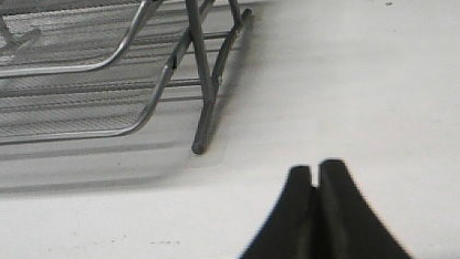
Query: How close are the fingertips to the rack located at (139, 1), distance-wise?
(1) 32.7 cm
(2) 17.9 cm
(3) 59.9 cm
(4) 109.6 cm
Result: 1
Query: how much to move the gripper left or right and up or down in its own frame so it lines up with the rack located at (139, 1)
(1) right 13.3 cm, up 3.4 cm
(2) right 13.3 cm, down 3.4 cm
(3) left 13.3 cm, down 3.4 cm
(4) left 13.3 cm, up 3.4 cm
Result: 3
